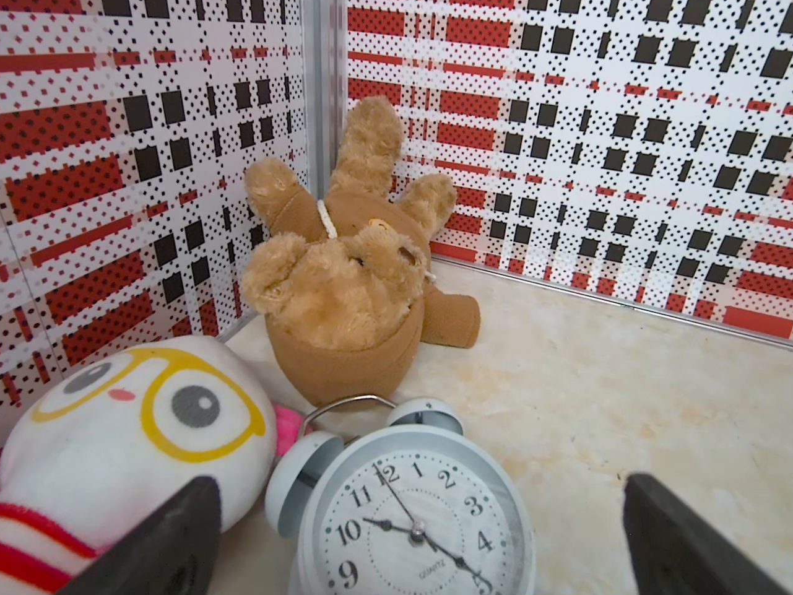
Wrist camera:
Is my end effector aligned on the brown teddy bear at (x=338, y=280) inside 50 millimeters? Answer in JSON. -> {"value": false}
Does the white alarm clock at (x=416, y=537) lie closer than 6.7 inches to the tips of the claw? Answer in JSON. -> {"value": true}
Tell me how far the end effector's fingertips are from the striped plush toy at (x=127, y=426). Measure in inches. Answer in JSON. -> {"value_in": 6.2}
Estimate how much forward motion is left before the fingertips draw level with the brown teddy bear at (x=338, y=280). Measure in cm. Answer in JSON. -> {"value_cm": 16.6}
